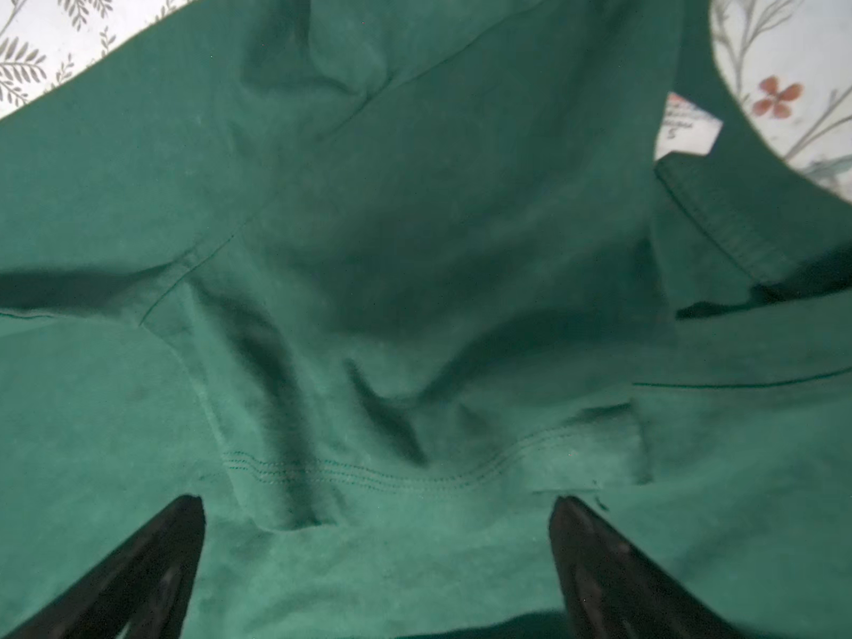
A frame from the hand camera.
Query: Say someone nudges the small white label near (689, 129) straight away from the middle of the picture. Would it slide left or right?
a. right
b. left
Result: a.
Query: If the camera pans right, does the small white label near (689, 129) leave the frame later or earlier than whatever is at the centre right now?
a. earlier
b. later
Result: b.
